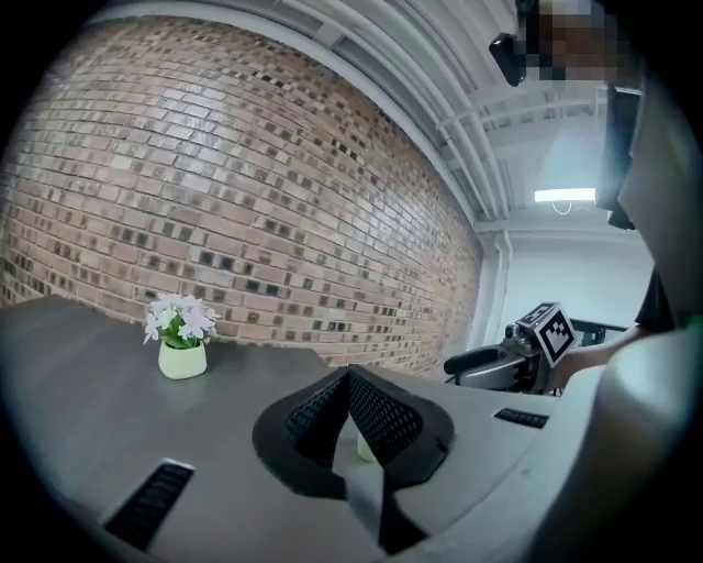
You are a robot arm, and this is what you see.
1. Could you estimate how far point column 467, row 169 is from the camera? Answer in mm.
1311
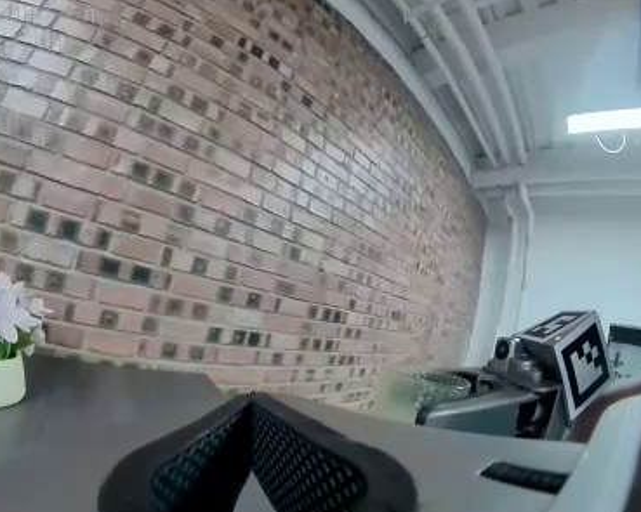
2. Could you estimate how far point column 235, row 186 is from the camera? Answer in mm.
696
